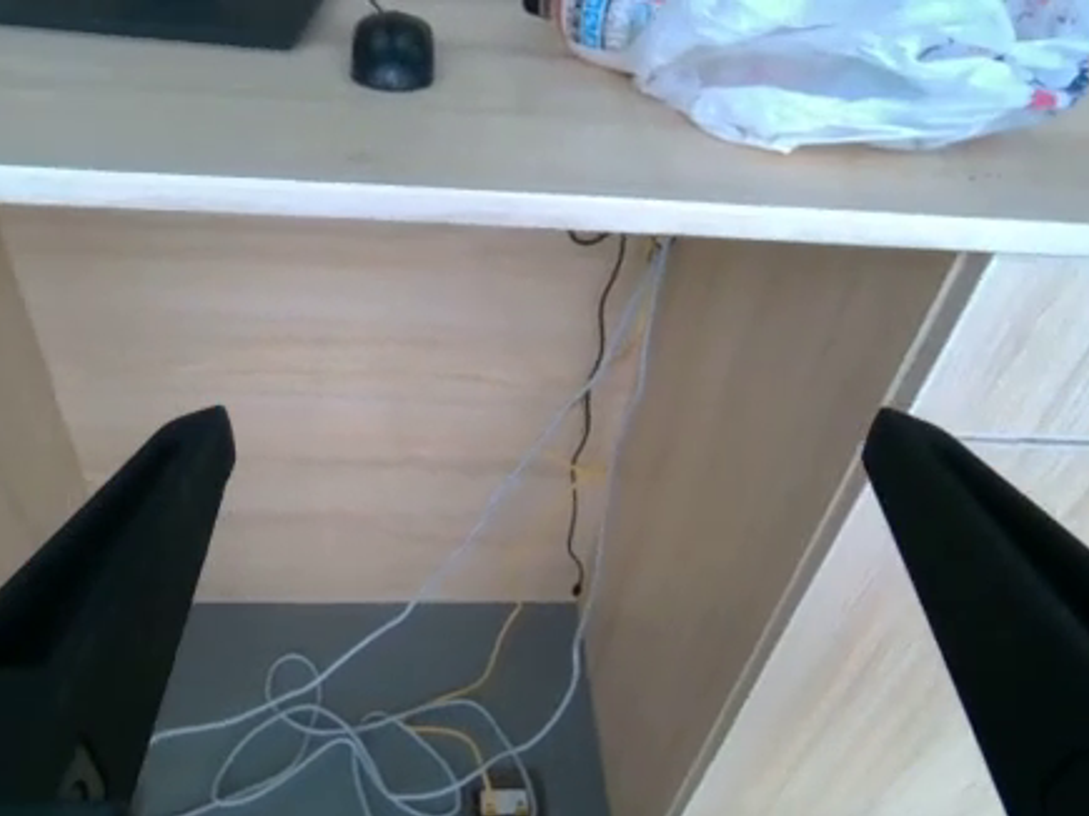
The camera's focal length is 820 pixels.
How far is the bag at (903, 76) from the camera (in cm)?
42.5
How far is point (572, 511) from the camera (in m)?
1.194
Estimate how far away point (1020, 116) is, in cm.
42.5
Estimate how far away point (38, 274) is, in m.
0.883
